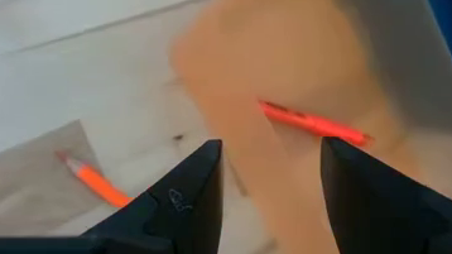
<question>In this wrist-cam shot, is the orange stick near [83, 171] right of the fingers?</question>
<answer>no</answer>
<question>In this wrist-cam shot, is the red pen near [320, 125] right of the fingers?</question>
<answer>yes</answer>
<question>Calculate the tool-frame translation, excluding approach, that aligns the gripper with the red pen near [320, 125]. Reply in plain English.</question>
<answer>Move the gripper 5.5 cm to the right and 7.8 cm down.</answer>
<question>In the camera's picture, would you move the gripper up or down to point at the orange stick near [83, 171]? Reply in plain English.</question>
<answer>Down, toward the orange stick near [83, 171].</answer>
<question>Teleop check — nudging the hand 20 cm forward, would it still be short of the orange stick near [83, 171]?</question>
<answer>no</answer>
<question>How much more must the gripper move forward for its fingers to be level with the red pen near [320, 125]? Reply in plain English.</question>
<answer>18.1 cm ahead.</answer>
